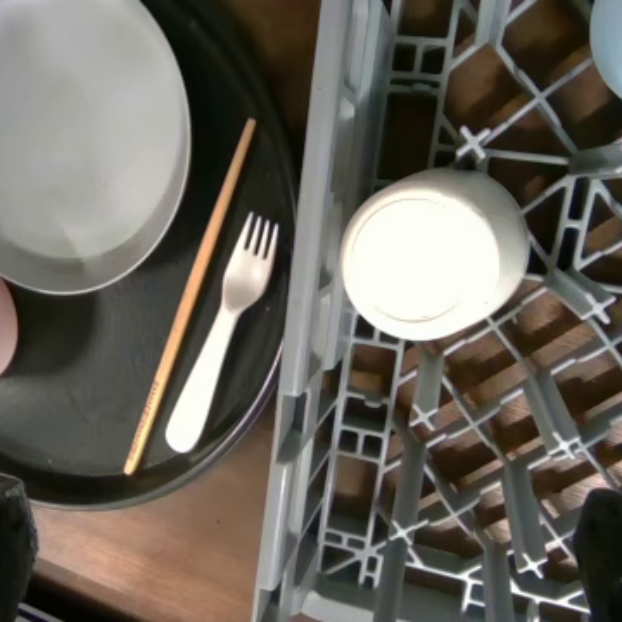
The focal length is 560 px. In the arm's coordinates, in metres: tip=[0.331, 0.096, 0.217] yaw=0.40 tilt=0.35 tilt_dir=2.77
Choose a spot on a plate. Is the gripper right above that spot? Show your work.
Plate: at (54, 120)
Spot straight below the gripper: (401, 301)
Offset right in the picture: about -0.210 m
Offset up in the picture: about 0.101 m
Picture right, in the arm's axes = (cos(yaw), sin(yaw)) = (cos(0.40), sin(0.40)) = (0.921, 0.389)
Picture up, in the arm's axes = (-sin(yaw), cos(yaw)) = (-0.389, 0.921)
Move = offset right * picture right + offset up * picture up = -0.210 * (0.921, 0.389) + 0.101 * (-0.389, 0.921) = (-0.233, 0.011) m
Goal = tip + move = (0.331, 0.096) + (-0.233, 0.011) = (0.098, 0.107) m
Length of the move = sqrt((-0.233)^2 + 0.011^2) = 0.233 m
Lined up (within 0.02 m)? 0.233 >= 0.02, so no
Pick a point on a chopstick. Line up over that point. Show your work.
Chopstick: at (208, 244)
Spot straight below the gripper: (401, 301)
Offset right in the picture: about -0.111 m
Offset up in the picture: about 0.028 m
Picture right, in the arm's axes = (cos(yaw), sin(yaw)) = (cos(0.40), sin(0.40)) = (0.921, 0.389)
Picture up, in the arm's axes = (-sin(yaw), cos(yaw)) = (-0.389, 0.921)
Move = offset right * picture right + offset up * picture up = -0.111 * (0.921, 0.389) + 0.028 * (-0.389, 0.921) = (-0.113, -0.017) m
Goal = tip + move = (0.331, 0.096) + (-0.113, -0.017) = (0.218, 0.079) m
Length of the move = sqrt((-0.113)^2 + (-0.017)^2) = 0.114 m
Lined up already (within 0.02 m)? 0.114 >= 0.02, so no
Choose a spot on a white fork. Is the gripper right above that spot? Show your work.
White fork: at (254, 253)
Spot straight below the gripper: (401, 301)
Offset right in the picture: about -0.082 m
Offset up in the picture: about 0.024 m
Picture right, in the arm's axes = (cos(yaw), sin(yaw)) = (cos(0.40), sin(0.40)) = (0.921, 0.389)
Picture up, in the arm's axes = (-sin(yaw), cos(yaw)) = (-0.389, 0.921)
Move = offset right * picture right + offset up * picture up = -0.082 * (0.921, 0.389) + 0.024 * (-0.389, 0.921) = (-0.085, -0.010) m
Goal = tip + move = (0.331, 0.096) + (-0.085, -0.010) = (0.246, 0.086) m
Length of the move = sqrt((-0.085)^2 + (-0.010)^2) = 0.086 m
Lined up (within 0.02 m)? 0.086 >= 0.02, so no
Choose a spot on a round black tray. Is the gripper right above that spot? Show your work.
Round black tray: at (44, 431)
Spot straight below the gripper: (401, 301)
Offset right in the picture: about -0.243 m
Offset up in the picture: about -0.106 m
Picture right, in the arm's axes = (cos(yaw), sin(yaw)) = (cos(0.40), sin(0.40)) = (0.921, 0.389)
Picture up, in the arm's axes = (-sin(yaw), cos(yaw)) = (-0.389, 0.921)
Move = offset right * picture right + offset up * picture up = -0.243 * (0.921, 0.389) + (-0.106) * (-0.389, 0.921) = (-0.183, -0.192) m
Goal = tip + move = (0.331, 0.096) + (-0.183, -0.192) = (0.148, -0.096) m
Length of the move = sqrt((-0.183)^2 + (-0.192)^2) = 0.265 m
Lined up (within 0.02 m)? 0.265 >= 0.02, so no
